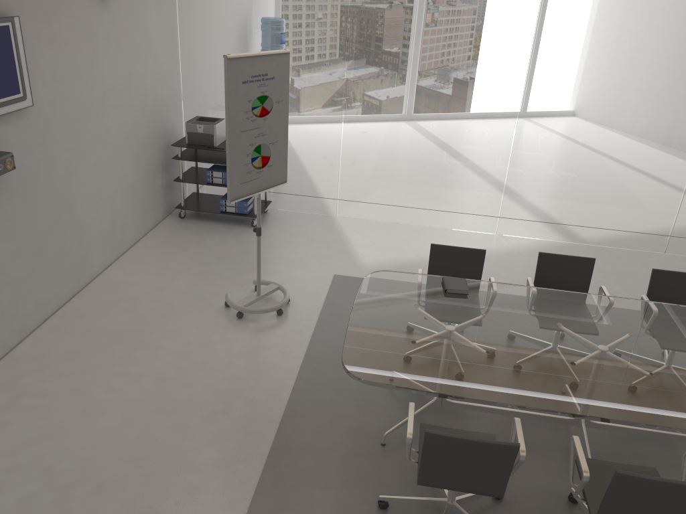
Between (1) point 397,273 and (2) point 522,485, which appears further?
(1) point 397,273

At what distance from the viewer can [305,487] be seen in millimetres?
3354

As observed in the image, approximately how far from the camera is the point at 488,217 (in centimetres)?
684

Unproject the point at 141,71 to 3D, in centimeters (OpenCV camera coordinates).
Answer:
(-197, -182, 580)

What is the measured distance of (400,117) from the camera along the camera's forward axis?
6.52m

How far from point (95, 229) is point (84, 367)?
1553 mm

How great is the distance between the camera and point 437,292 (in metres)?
4.03

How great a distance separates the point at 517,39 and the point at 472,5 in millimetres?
567

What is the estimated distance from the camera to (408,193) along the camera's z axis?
6.87 metres

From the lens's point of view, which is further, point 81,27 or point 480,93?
point 480,93

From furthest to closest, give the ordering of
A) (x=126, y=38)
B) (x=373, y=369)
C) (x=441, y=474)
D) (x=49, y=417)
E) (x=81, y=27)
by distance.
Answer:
(x=126, y=38) > (x=81, y=27) > (x=49, y=417) > (x=373, y=369) > (x=441, y=474)

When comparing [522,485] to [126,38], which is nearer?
[522,485]

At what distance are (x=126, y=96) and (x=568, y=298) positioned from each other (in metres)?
4.28

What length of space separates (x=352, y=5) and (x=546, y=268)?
3.42 m

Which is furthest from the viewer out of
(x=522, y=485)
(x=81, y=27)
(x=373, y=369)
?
(x=81, y=27)

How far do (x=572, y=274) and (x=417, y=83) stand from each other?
284 centimetres

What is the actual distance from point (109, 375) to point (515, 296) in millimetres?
2866

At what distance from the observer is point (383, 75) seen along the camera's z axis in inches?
250

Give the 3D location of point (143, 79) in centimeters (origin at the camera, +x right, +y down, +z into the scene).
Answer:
(-197, -175, 585)

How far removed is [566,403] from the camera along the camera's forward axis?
303 cm

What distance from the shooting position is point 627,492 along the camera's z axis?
8.42 ft

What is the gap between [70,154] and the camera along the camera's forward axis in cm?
480

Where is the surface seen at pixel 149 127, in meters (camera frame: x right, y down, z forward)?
(-1.99, -1.33, 6.10)
